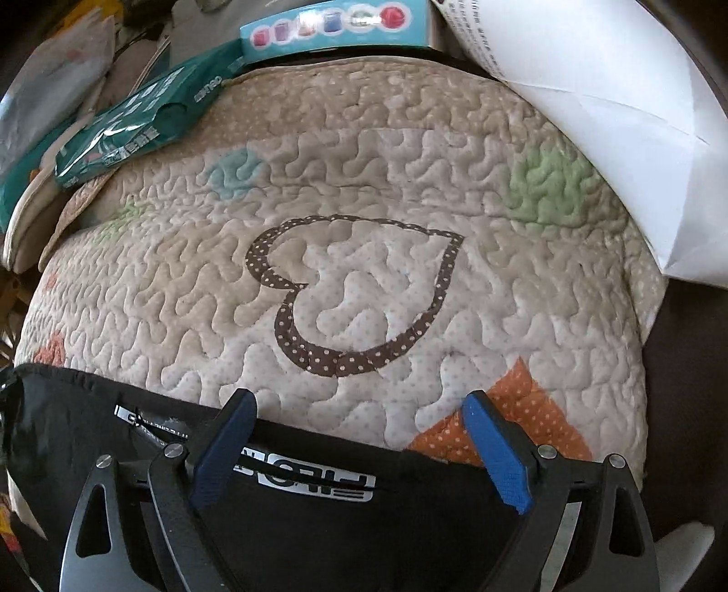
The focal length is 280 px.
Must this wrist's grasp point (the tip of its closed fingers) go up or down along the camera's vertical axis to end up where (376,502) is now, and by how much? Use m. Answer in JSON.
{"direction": "down", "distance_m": 0.039}

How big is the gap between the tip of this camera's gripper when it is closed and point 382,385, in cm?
1.3

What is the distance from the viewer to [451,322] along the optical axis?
0.426ft

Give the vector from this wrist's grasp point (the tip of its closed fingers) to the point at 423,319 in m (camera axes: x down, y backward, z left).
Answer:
(-0.033, -0.002, -0.030)

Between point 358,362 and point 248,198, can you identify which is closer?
point 358,362

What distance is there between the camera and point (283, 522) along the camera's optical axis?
8.8 cm

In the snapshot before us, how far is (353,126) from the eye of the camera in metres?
0.173

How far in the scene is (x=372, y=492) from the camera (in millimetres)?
91

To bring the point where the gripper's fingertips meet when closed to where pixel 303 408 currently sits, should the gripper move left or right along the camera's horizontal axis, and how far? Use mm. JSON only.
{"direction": "left", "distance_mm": 26}

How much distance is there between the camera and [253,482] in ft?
0.309

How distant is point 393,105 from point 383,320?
160 mm

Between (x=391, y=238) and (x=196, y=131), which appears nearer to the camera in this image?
(x=391, y=238)

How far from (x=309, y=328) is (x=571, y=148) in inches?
8.57

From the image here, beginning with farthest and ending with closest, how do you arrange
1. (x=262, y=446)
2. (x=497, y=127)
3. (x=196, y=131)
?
(x=196, y=131)
(x=497, y=127)
(x=262, y=446)

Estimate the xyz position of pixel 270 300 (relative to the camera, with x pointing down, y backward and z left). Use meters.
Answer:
(-0.007, -0.143, 0.047)

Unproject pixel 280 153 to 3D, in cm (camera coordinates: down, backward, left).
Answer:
(-12.5, -18.7, 6.2)

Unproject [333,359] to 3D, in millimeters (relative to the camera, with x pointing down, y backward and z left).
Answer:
(21, -127, 12)

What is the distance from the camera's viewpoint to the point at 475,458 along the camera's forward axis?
0.102 meters

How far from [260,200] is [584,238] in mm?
249

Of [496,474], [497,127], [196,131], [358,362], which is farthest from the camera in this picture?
[196,131]

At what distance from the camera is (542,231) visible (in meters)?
0.164

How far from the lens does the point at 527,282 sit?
14.0 cm

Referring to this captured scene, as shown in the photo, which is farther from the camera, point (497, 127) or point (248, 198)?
point (248, 198)

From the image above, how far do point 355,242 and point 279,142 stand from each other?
0.374ft

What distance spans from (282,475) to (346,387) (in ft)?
0.156

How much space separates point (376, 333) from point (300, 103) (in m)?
0.187

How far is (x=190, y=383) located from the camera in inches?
4.99
